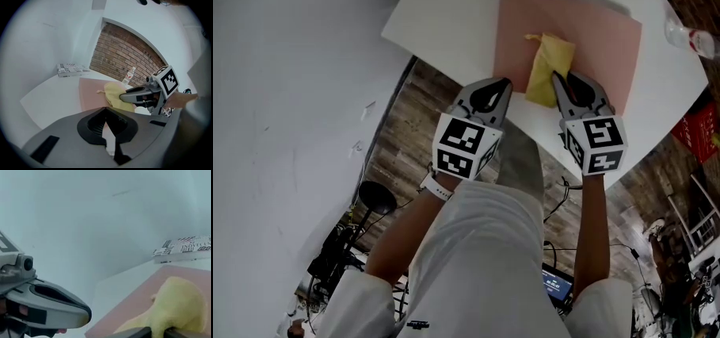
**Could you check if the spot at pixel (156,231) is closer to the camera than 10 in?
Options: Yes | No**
No

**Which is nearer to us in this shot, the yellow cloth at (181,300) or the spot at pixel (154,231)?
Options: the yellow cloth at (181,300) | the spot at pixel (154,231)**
the yellow cloth at (181,300)

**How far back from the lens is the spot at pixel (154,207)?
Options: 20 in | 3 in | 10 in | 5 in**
20 in

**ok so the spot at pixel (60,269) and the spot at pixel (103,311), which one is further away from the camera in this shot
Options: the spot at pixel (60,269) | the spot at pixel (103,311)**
the spot at pixel (60,269)

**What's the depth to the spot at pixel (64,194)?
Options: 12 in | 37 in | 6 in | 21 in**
21 in

